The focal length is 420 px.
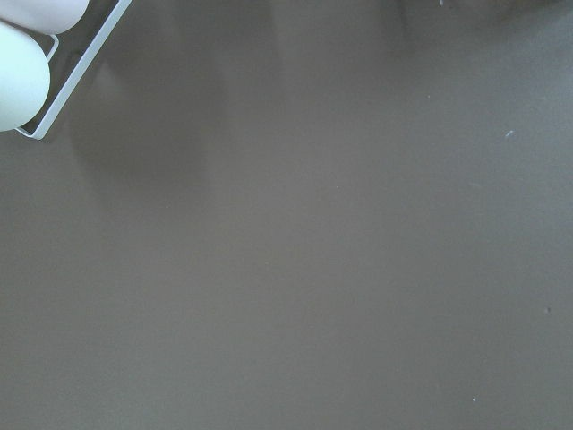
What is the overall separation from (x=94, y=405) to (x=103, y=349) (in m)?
0.05

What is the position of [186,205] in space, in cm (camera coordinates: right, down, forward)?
(-9.2, -1.1, 38.2)

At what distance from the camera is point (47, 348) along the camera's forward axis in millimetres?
381

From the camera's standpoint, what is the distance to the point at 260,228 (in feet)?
1.26

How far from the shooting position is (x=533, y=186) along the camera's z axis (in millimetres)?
386

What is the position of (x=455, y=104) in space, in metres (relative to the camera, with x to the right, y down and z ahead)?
(0.155, -0.104, 0.384)

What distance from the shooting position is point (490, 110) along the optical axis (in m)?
0.39

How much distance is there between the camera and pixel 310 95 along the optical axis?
15.05 inches

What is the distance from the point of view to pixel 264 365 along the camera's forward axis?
38.4cm

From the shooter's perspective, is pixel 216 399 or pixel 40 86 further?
pixel 216 399

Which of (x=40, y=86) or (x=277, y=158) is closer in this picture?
(x=40, y=86)

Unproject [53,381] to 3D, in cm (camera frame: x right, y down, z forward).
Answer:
(-21.5, 15.0, 38.1)

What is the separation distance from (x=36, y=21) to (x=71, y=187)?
0.15 meters

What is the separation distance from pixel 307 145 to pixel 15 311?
0.31 metres

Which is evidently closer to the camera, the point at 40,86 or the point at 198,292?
the point at 40,86

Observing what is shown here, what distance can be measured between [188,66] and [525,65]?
312mm

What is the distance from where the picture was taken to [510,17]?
384mm

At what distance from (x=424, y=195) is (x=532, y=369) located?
0.19 meters

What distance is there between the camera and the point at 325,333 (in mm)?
385

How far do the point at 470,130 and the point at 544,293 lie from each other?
16.7 cm

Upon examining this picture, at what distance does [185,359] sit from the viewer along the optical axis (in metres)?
0.38
